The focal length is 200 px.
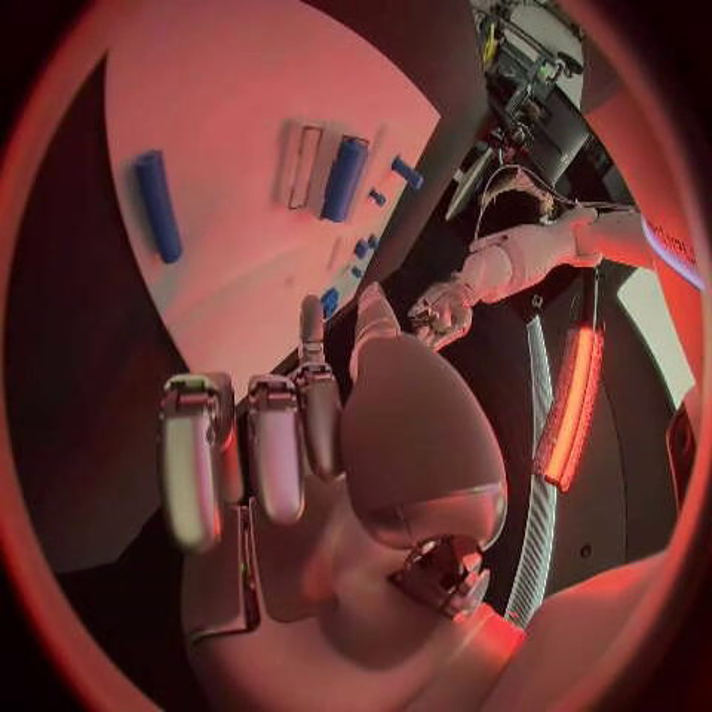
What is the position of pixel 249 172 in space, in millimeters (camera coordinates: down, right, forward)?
(-97, -67, 101)

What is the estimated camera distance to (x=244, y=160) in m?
0.09

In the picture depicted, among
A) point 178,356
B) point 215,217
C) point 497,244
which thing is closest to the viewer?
point 215,217

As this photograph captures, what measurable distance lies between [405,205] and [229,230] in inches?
14.98

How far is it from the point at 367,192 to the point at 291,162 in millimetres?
136

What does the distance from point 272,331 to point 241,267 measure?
0.13 m

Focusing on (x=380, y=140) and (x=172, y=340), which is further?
(x=380, y=140)

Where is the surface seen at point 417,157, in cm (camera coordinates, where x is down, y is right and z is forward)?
(-26.3, 11.2, 25.8)

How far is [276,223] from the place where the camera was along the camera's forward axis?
0.499 feet

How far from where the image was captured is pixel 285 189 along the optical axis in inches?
5.14

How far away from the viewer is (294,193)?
0.434ft

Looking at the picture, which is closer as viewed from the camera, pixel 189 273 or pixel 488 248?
pixel 189 273

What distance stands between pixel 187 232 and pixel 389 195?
28.7 cm

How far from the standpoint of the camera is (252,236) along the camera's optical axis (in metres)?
0.14

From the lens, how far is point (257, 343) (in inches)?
10.11

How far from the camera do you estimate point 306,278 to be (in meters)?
0.26

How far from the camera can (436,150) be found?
29.3 centimetres

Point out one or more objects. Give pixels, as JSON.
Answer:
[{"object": "bar", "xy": [155, 202]}]
